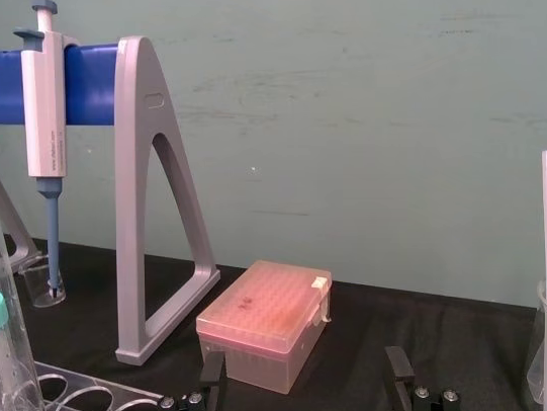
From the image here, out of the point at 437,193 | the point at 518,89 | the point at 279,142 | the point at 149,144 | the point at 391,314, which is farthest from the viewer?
the point at 279,142

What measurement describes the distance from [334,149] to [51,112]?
474mm

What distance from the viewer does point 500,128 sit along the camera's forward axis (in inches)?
23.85

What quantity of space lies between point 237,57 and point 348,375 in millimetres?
575

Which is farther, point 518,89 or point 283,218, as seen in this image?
point 283,218

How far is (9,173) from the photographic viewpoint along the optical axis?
1.04 m

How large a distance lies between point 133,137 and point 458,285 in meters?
0.62

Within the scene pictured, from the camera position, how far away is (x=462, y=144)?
0.63 meters

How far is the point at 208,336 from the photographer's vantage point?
0.33 meters

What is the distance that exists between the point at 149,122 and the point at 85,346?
228 millimetres

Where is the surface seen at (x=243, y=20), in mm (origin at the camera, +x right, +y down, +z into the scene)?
(-52, -315, 693)

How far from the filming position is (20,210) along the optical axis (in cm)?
106.8

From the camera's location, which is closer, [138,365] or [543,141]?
[138,365]

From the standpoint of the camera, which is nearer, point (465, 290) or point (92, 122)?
point (92, 122)

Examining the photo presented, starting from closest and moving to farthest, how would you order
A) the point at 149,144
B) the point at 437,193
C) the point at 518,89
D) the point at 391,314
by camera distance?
the point at 149,144
the point at 391,314
the point at 518,89
the point at 437,193

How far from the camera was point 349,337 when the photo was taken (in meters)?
0.38

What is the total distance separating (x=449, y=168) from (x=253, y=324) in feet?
1.56

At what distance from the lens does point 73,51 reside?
1.155 feet

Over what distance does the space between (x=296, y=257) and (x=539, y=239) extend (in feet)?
1.41

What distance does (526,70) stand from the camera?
22.52 inches

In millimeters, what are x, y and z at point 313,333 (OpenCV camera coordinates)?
(37, 117, 358)

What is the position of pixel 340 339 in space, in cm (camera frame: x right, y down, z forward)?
(6.4, 12.9, 37.6)

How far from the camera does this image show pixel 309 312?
34.0 cm
